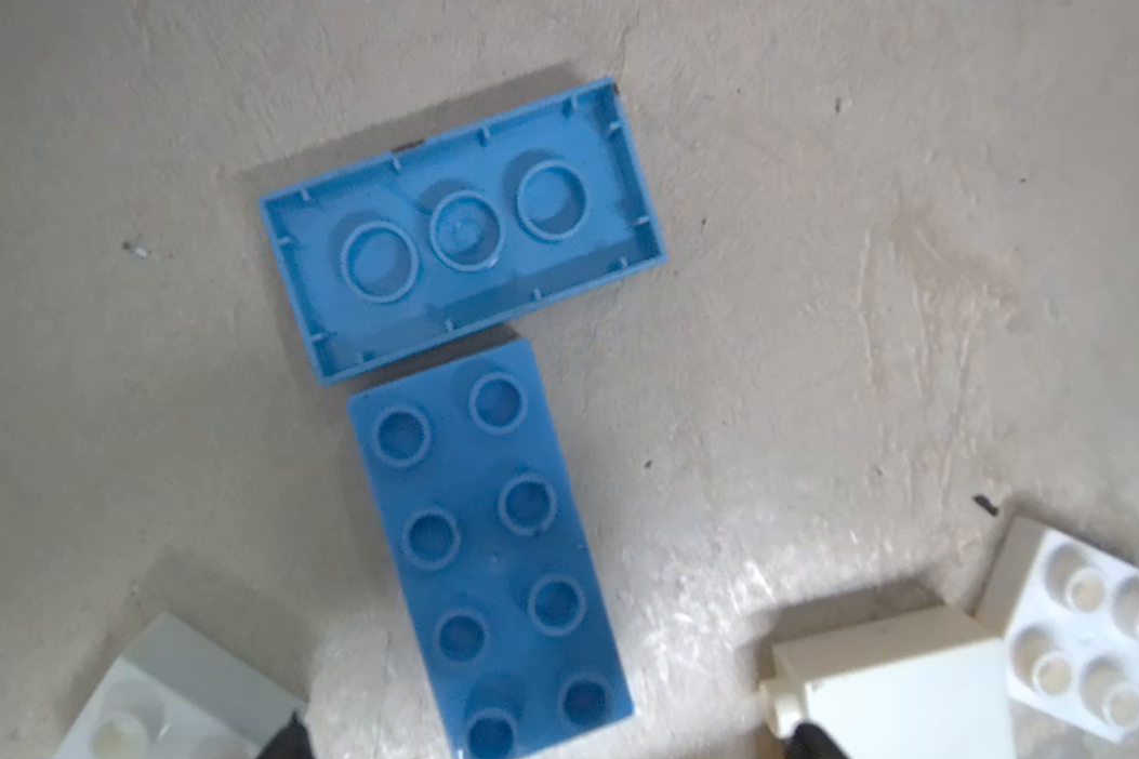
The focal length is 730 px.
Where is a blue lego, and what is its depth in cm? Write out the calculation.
Pixel: (426, 243)
Endpoints: (288, 292), (639, 172)
Apparent span = sqrt((639 - 288)**2 + (292 - 172)**2) = 371 px
Real span ~ 6.5 cm
Distance = focal length * real span / apparent span = 730 * 6.5 / 371 = 12.8 cm
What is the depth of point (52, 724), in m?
0.134
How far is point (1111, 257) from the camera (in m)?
0.150
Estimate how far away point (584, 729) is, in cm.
12.0
